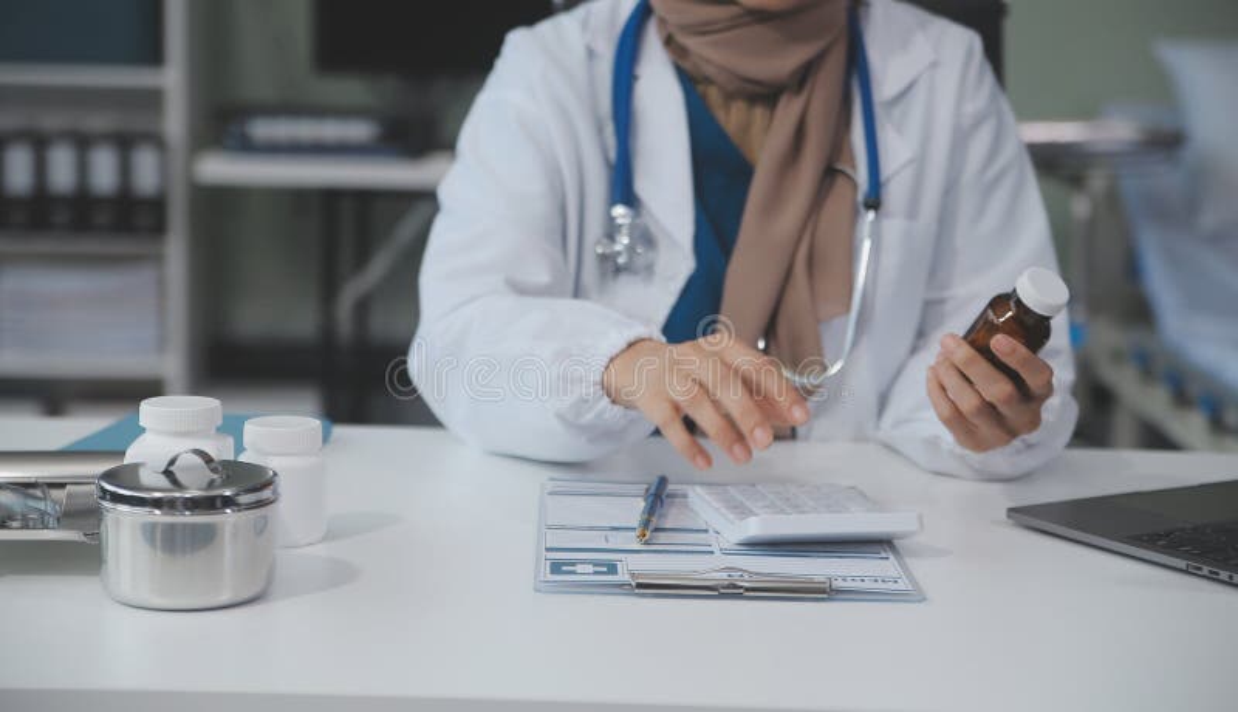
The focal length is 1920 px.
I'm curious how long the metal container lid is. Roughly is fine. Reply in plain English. The true length of the metal container lid, not its pixel size, is 0.10 metres.
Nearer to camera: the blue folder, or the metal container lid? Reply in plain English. Out of the blue folder and the metal container lid, closest to the camera is the metal container lid.
